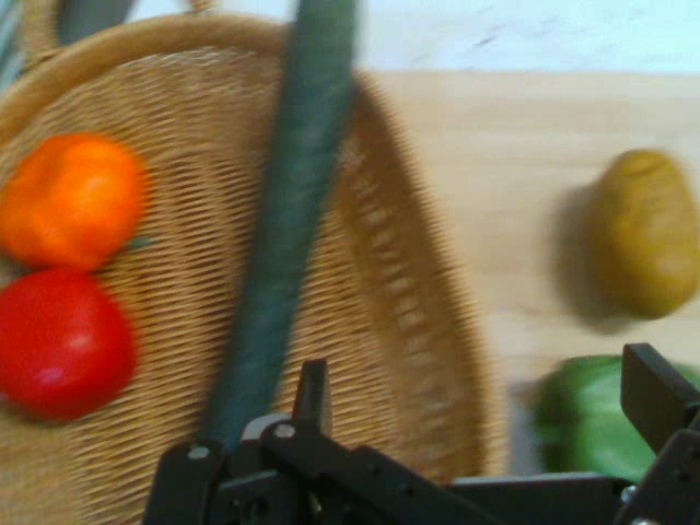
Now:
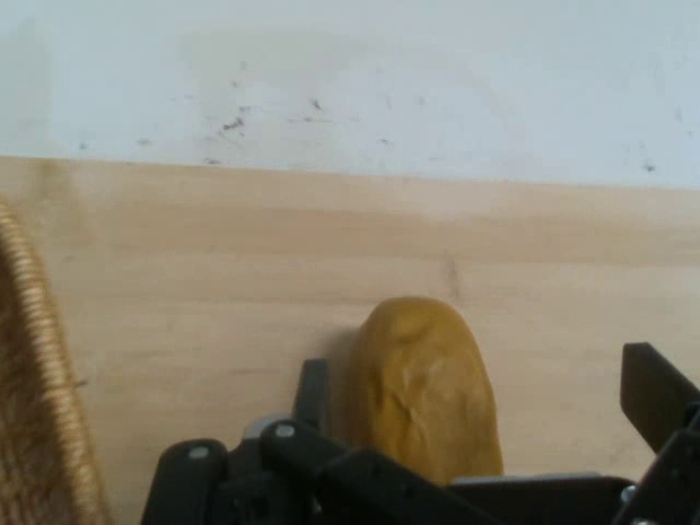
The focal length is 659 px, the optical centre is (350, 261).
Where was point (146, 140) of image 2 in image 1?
[424, 55]
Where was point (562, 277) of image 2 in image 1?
out of view
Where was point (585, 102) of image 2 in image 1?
out of view
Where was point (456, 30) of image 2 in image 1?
out of view
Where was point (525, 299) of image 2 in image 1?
out of view
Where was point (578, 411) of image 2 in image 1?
out of view
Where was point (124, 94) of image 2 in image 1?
[405, 22]
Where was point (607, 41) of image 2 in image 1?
out of view
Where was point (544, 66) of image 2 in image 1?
out of view
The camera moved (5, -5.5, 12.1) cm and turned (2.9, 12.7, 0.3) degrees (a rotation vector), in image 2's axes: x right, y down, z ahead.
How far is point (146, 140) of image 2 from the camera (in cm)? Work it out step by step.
In image 1: (424, 55)
Lens distortion: small
Corrected for the turn = (424, 55) rotated by (-2.9, -12.7, -0.3) degrees = (276, 91)
Shift in x = 276 - 146 = 130 px
Pixels from centre = 276 - 350 = -74 px
Depth = (focal length * move right - pixels from centre * move ahead) / shift = (659 * 5 - (-74) * 12.1) / 130 = (3295 - (-895.4)) / 130 = 4190.4 / 130 = 32.2 cm
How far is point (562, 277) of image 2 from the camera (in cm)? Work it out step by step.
In image 1: out of view, so can't triangulate
Estimated depth ~ 33.1 cm
